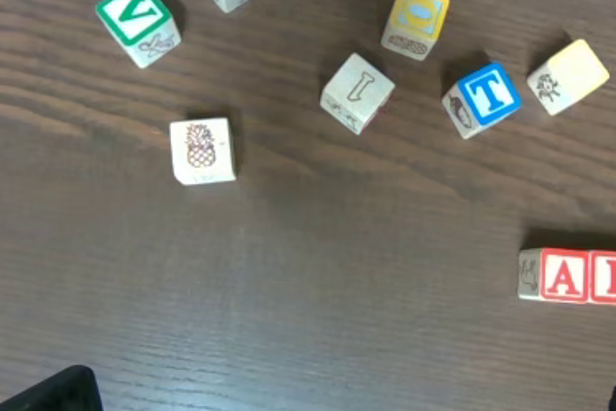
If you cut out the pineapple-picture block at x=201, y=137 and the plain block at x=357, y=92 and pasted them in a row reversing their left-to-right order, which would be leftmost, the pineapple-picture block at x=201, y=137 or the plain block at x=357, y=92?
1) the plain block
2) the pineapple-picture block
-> 1
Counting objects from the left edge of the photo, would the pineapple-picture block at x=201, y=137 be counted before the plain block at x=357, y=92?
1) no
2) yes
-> 2
